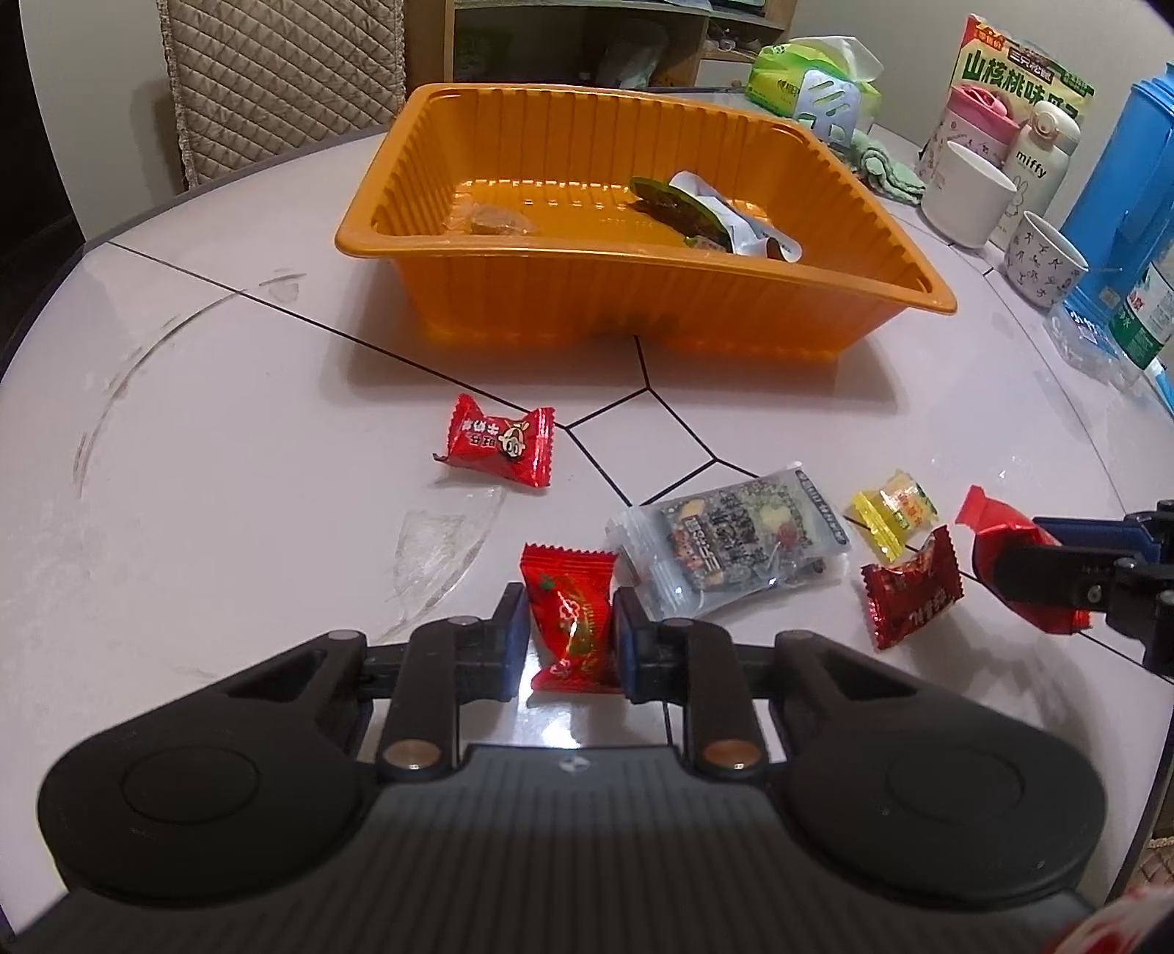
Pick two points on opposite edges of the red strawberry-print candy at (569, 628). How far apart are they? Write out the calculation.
True size: about 4.3 cm
Opposite edges: (567, 549), (572, 693)
Size in pixels = sqrt((572 - 567)^2 + (693 - 549)^2) = 144 px
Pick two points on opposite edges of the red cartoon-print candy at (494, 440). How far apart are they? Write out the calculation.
True size: about 3.9 cm
Opposite edges: (447, 433), (552, 450)
Size in pixels = sqrt((552 - 447)^2 + (450 - 433)^2) = 106 px
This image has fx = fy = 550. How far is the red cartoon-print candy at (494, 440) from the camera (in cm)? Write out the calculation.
Distance = focal length * true size / size in pixels = 550 * 3.9 / 106 = 20.2 cm
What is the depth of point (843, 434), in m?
0.243
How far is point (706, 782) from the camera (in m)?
0.055
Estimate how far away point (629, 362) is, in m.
0.250
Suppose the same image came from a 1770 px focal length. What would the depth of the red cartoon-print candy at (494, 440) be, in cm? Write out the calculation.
Distance = focal length * true size / size in pixels = 1770 * 3.9 / 106 = 65.1 cm
